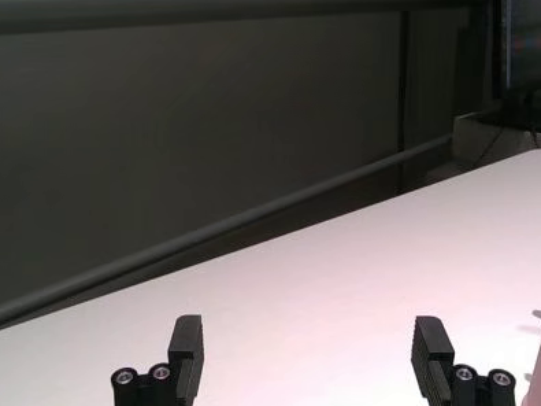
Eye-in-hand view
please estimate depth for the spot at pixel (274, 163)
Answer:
120 cm
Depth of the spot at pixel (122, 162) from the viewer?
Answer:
93 cm
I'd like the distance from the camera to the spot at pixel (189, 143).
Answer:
102 cm
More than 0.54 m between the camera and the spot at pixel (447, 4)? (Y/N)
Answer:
Y
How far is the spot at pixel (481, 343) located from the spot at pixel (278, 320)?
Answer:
14 cm
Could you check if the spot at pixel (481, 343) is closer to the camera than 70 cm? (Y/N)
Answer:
Y
